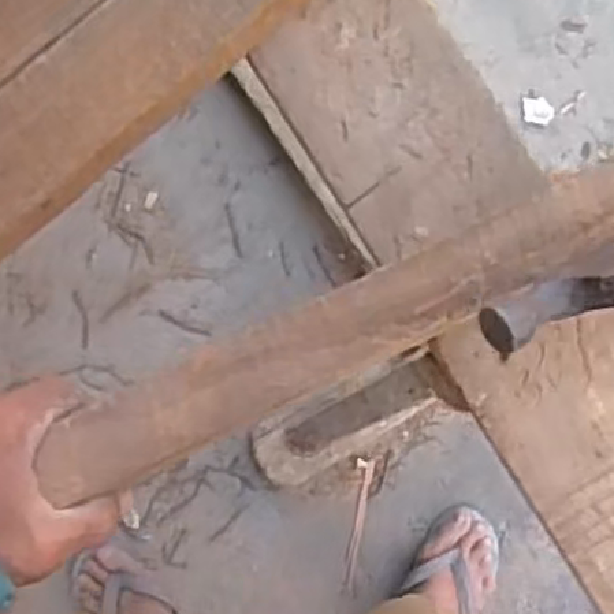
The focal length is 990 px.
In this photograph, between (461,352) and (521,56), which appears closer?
(461,352)

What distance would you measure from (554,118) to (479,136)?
0.787m

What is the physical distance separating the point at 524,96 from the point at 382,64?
78.9 centimetres

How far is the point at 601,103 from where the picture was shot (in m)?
1.288

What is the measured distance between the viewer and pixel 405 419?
127.5cm

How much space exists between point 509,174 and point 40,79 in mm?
253

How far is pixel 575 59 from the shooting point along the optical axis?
4.242 feet

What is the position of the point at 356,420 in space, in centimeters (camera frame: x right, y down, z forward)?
(5.5, 12.6, 109.9)

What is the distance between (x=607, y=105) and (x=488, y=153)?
83.0 cm

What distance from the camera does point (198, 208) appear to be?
1317mm

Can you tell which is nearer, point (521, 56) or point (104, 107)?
point (104, 107)

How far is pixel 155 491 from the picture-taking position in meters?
1.293

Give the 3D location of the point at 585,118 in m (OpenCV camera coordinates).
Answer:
(0.368, -0.249, 1.283)

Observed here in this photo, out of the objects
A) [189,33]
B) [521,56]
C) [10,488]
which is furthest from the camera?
[521,56]

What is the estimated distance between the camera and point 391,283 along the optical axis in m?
0.476

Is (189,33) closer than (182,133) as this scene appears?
Yes

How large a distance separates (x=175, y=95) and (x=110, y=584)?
2.919 ft

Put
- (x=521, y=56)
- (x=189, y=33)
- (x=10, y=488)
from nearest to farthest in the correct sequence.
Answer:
1. (x=10, y=488)
2. (x=189, y=33)
3. (x=521, y=56)

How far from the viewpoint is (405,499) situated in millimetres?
1266

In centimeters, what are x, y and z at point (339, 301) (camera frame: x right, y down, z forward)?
(1.6, -0.3, 47.9)

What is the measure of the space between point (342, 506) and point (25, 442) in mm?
840

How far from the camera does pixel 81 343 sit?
132.0 centimetres

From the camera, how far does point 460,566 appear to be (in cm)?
122.5
